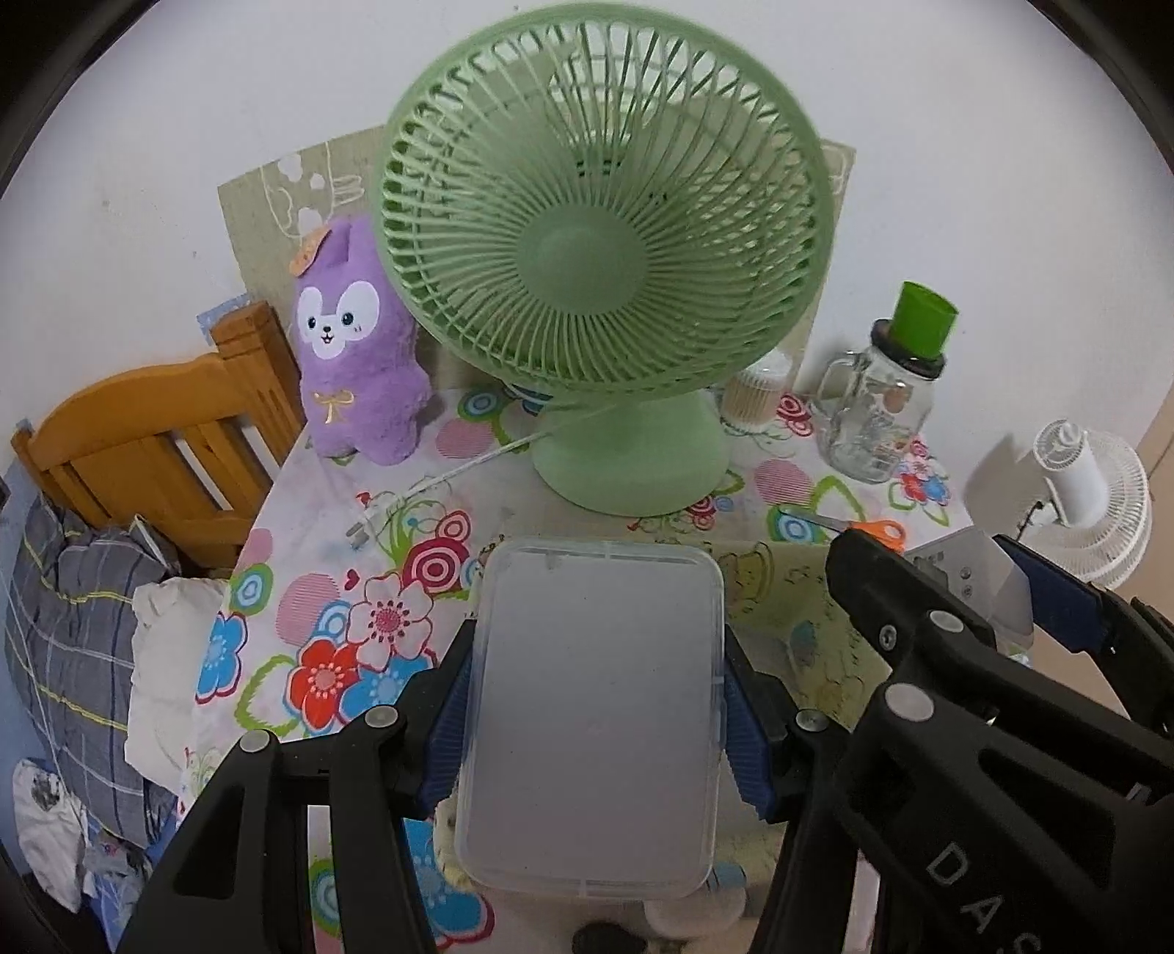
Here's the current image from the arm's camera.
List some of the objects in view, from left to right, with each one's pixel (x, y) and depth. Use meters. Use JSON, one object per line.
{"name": "purple plush toy", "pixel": [364, 389], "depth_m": 0.330}
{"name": "green electric fan", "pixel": [610, 213], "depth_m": 0.141}
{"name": "cotton swab container", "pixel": [750, 399], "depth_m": 0.386}
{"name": "glass mason jar mug", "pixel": [864, 433], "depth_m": 0.339}

